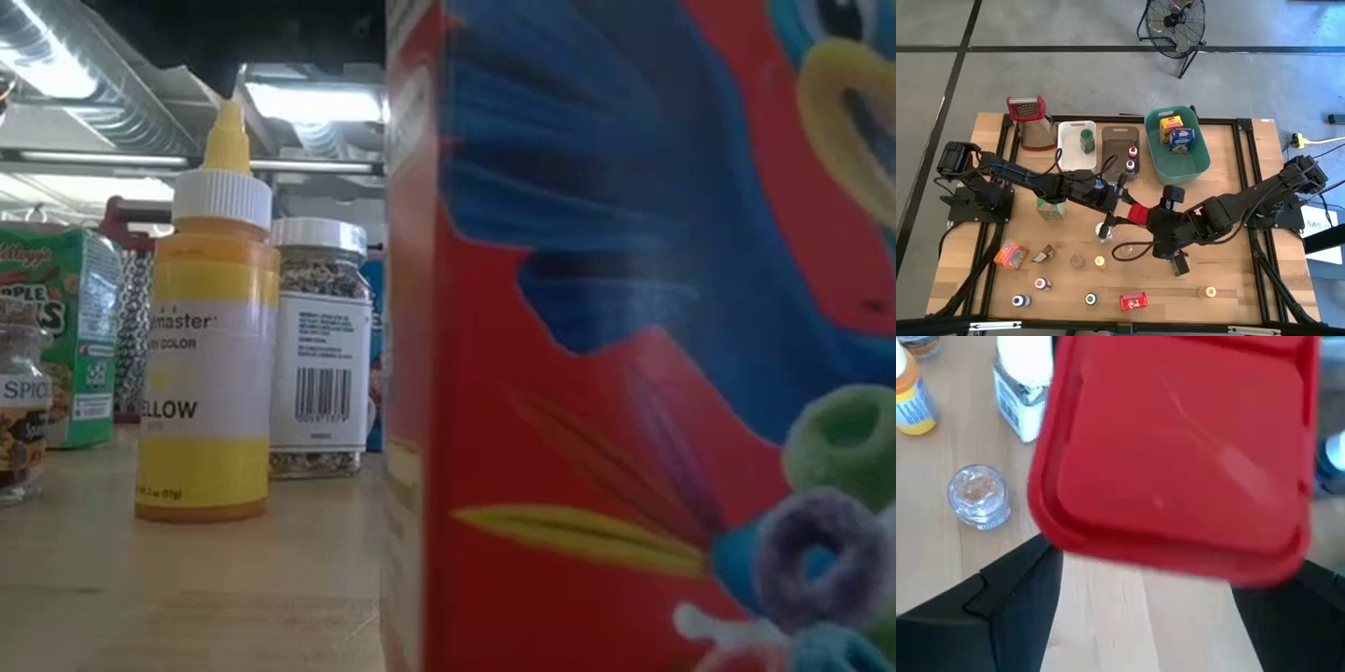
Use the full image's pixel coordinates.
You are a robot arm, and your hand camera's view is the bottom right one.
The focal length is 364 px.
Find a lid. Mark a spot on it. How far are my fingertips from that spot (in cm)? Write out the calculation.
Where the fingertips would meet: pixel (1149, 544), depth: about 10.9 cm
Lid: pixel (1093, 535), depth: about 5.7 cm
Forward = object depth - fingertip depth = 5.7 - 10.9 = -5.2 cm
Right of the fingertips: about -1.4 cm
Down from the fingertips: about -1.0 cm
Distance = sqrt(forward^2 + right^2 + down^2) = sqrt((-5.2)^2 + (-1.4)^2 + (-1.0)^2) = 5.5 cm
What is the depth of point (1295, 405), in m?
0.062
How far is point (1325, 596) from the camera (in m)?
0.065
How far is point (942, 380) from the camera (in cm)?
31.1
